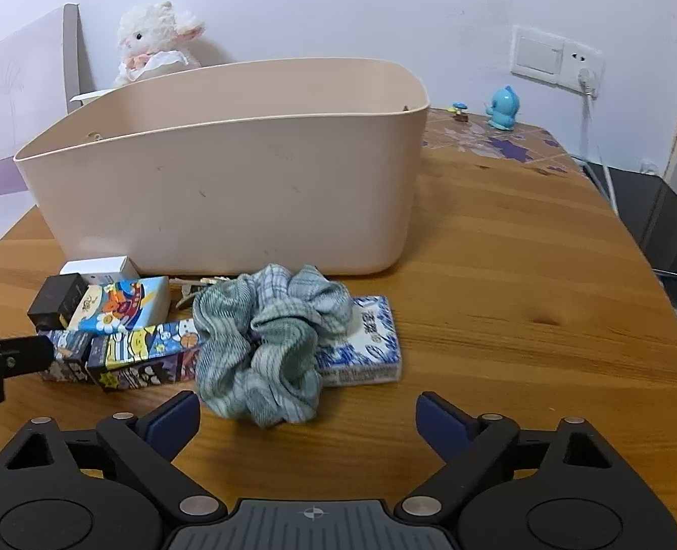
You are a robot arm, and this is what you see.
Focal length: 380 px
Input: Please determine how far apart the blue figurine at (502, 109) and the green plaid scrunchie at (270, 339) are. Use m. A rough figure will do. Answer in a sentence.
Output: The blue figurine at (502, 109) and the green plaid scrunchie at (270, 339) sit about 0.52 metres from each other.
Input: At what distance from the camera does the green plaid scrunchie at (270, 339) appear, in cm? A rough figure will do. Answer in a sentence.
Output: The green plaid scrunchie at (270, 339) has a depth from the camera of 16 centimetres.
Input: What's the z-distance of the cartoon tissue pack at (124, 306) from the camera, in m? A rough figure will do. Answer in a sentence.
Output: From the lens, the cartoon tissue pack at (124, 306) is about 0.21 metres away.
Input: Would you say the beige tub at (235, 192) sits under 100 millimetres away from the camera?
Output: No
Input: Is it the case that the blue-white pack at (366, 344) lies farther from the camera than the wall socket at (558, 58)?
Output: No
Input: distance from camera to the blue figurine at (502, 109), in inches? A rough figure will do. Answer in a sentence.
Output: The range from the camera to the blue figurine at (502, 109) is 20 inches.
